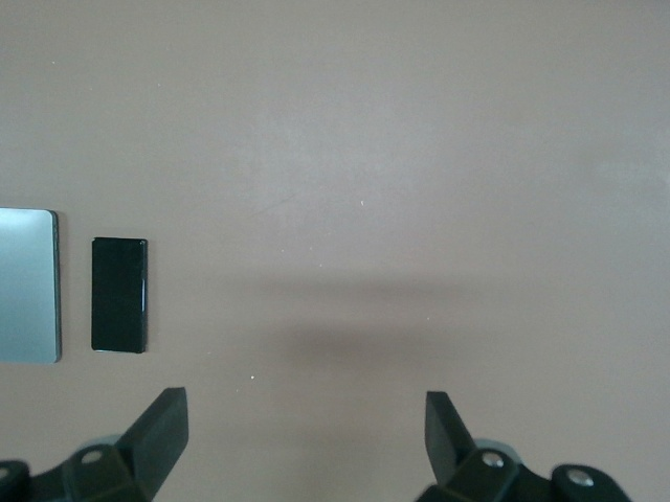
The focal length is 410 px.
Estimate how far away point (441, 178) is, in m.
0.536
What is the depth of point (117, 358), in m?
0.566
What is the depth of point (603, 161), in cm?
53.2
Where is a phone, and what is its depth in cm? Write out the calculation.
Position in the image: (119, 258)
Edges: (118, 350), (120, 238)
Size in the image = sqrt((120 - 118)^2 + (350 - 238)^2) = 112 px
Actual size ≈ 15.6 cm
Depth = focal length * actual size / size in the image = 410 * 15.6 / 112 = 57.1 cm
